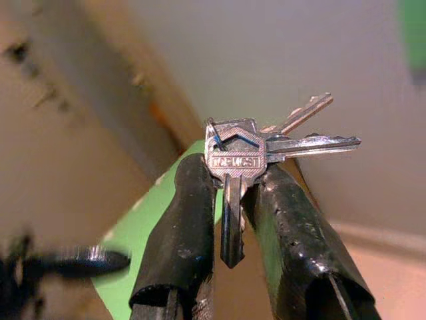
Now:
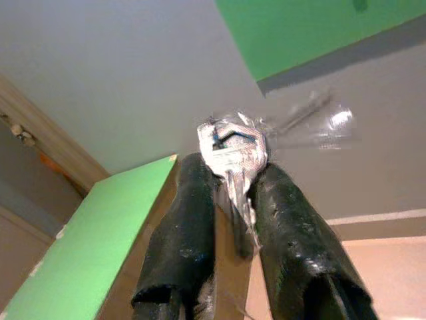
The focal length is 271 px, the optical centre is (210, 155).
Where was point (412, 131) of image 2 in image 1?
out of view
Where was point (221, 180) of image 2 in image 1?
moved
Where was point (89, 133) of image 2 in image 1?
[199, 94]
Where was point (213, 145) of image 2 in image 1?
moved
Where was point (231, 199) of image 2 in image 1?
moved
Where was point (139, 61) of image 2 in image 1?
[268, 27]
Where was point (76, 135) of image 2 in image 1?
[188, 94]
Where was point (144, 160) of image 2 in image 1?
hidden
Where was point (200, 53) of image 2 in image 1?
[342, 25]
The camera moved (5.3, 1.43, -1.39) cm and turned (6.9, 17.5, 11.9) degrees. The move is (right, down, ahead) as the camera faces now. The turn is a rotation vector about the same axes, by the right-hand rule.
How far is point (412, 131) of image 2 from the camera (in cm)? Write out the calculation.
Same point in image 1: out of view, so can't triangulate
Depth by eye ≈ 54.0 cm
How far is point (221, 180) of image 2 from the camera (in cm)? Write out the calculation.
Same point in image 1: it moved, so can't triangulate
Depth by eye ≈ 8.6 cm
